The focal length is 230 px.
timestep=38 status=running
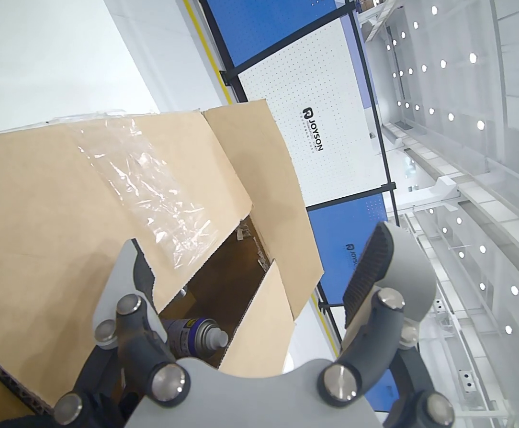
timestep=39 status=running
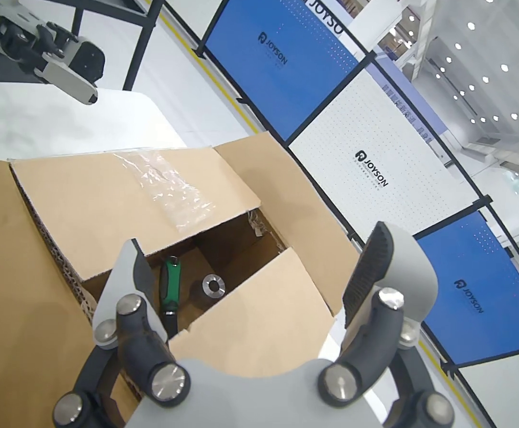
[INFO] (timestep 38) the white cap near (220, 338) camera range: 26.1 cm
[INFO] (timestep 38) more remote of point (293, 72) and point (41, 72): point (293, 72)
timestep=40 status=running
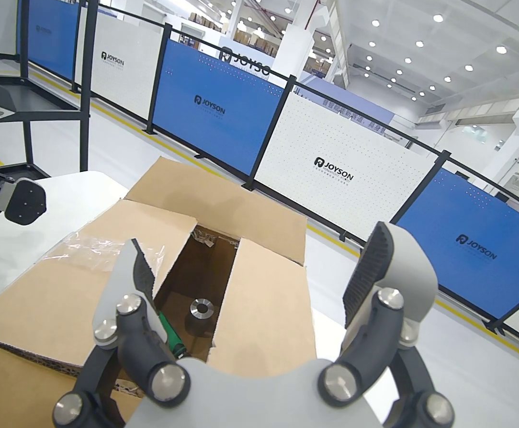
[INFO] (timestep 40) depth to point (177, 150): 264.7 cm
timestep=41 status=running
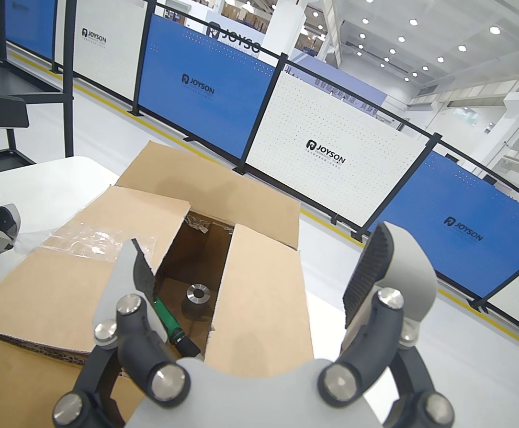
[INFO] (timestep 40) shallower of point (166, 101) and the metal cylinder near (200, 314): the metal cylinder near (200, 314)
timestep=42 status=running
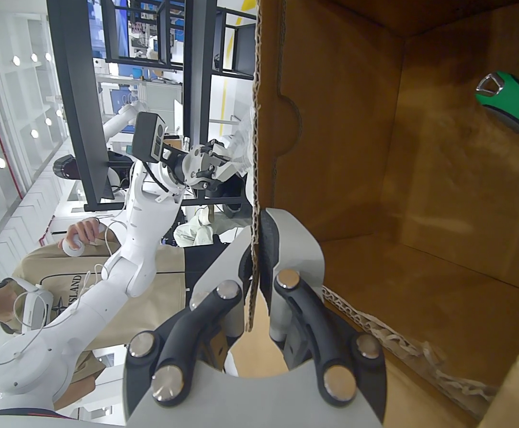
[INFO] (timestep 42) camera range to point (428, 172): 20.8 cm
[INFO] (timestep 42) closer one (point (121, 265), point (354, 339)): point (354, 339)
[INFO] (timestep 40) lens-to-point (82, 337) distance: 18.5 cm
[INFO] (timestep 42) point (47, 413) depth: 33.7 cm
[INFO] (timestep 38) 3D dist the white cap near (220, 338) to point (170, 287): 12.9 cm
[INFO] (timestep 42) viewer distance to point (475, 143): 18.2 cm
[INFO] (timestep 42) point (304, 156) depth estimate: 18.6 cm
